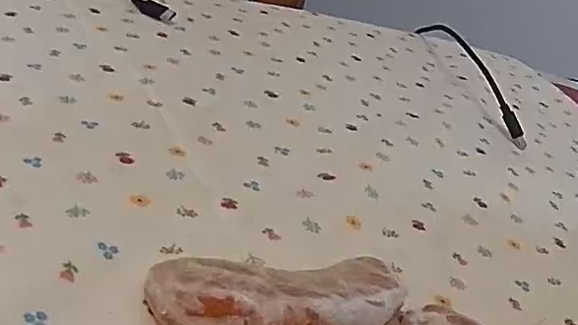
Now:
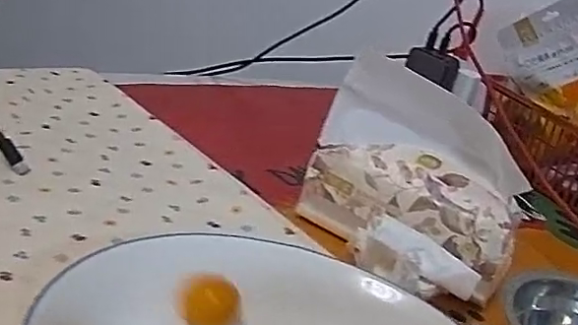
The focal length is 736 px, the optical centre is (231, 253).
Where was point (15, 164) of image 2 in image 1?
[516, 138]
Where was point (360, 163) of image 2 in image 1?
out of view
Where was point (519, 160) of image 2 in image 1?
out of view
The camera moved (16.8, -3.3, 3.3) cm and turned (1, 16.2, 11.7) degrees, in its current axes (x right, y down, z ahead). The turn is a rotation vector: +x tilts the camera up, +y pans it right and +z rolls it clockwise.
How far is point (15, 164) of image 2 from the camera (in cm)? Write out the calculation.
Same point in image 1: (516, 138)
Lens distortion: too large to triangulate
Depth by eye ≈ 43.6 cm
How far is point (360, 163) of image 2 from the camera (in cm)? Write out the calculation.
Same point in image 1: out of view, so can't triangulate
Depth by eye ≈ 45.6 cm
